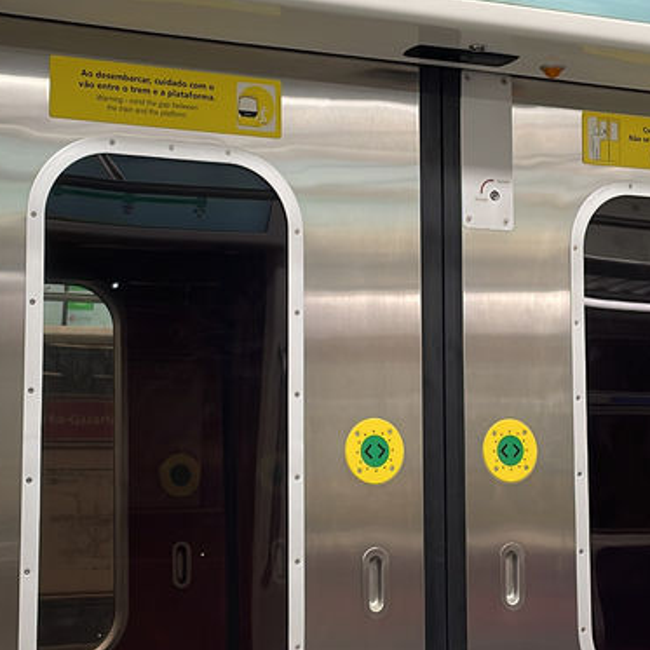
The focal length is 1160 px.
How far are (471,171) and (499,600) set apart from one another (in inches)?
39.2

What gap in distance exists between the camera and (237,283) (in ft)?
8.24

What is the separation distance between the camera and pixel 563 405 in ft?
9.05

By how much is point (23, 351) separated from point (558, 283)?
1.27m

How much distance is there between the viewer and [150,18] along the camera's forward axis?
7.71 ft

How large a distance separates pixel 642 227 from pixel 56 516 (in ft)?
5.19

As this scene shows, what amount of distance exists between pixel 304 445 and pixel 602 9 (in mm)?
1150

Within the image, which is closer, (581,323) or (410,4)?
(410,4)

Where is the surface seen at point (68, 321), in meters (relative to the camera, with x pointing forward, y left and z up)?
(2.36, 0.52, 0.01)

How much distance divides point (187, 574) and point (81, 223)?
0.77 meters

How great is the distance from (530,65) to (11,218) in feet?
4.02

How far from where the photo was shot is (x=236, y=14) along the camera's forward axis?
7.65ft

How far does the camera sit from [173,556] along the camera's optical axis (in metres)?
2.42

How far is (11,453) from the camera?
2.29 meters

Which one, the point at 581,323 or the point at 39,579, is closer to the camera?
the point at 39,579

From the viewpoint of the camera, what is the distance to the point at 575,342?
278cm

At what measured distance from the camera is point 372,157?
264cm

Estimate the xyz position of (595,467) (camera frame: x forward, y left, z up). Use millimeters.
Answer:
(2781, -649, -343)

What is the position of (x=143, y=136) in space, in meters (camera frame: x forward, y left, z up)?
(2.45, 0.38, 0.40)

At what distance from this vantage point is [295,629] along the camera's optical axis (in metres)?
2.47
